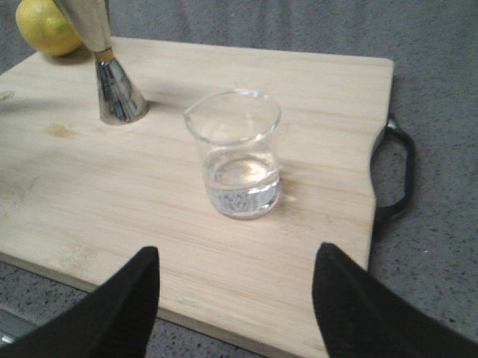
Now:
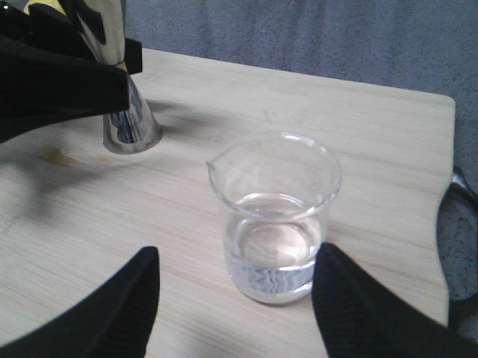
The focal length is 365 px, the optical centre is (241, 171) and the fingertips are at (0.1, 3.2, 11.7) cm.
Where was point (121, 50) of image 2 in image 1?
[107, 39]
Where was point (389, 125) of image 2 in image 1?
[338, 86]
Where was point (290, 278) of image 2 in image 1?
[255, 198]
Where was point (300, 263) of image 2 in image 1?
[260, 185]
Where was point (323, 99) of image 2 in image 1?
[284, 69]
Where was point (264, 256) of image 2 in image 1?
[235, 182]
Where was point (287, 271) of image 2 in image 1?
[252, 193]
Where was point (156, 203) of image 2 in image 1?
[148, 159]
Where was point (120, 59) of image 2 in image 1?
[107, 46]
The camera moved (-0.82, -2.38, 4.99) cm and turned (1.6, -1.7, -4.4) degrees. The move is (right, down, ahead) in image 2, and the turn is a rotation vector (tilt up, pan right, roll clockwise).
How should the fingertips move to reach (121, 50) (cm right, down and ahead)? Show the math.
Same point in image 1: (107, 39)
Lens distortion: small
With the camera's turn undone = (107, 39) rotated by (-1.6, 1.7, 4.4) degrees = (130, 42)
Parallax in x = 130 - 121 = 9 px, too small to triangulate
Depth ≈ 21.3 cm
Right of the camera = (x - centre x) * depth / focal length = (121 - 241) * 21.3 / 365 = -7.0 cm
Down from the camera = (y - centre y) * depth / focal length = (50 - 171) * 21.3 / 365 = -7.1 cm
Offset = (right, down, depth) - fingertips = (-7.0, -7.1, 21.3) - (0.1, 3.2, 11.7) = (-7.1, -10.3, 9.6) cm
Between the fingers? no
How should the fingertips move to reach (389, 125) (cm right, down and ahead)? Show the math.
Same point in image 1: (338, 86)
Lens distortion: small
With the camera's turn undone = (338, 86) rotated by (-1.6, 1.7, 4.4) degrees = (355, 104)
Parallax in x = 355 - 389 = -34 px
Pixels from centre = 355 - 241 = 114 px
Depth = (focal length * move right - pixels from centre * move ahead) / parallax = (365 * (-0.82) - 114 * 4.99) / (-34) = (-299.3 - 568.86) / (-34) = -868.16 / (-34) = 25.5 cm
Right of the camera ≈ 10.2 cm
Down from the camera ≈ -3.1 cm
Offset = (right, down, depth) - fingertips = (10.2, -3.1, 25.5) - (0.1, 3.2, 11.7) = (10.1, -6.3, 13.8) cm
Between the fingers? no
